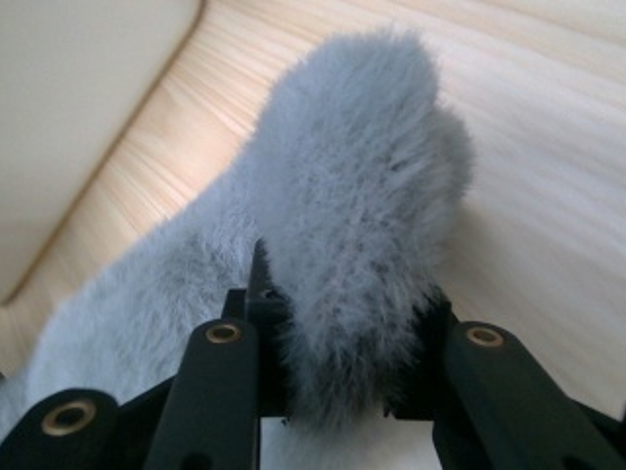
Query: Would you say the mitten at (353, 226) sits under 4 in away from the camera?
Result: yes
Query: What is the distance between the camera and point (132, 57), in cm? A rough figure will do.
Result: 23 cm
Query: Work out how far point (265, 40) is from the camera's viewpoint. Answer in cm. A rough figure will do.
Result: 22 cm
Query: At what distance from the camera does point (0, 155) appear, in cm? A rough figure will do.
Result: 21 cm
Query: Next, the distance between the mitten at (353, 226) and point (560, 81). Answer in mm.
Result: 106 mm
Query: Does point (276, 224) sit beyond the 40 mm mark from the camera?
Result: yes
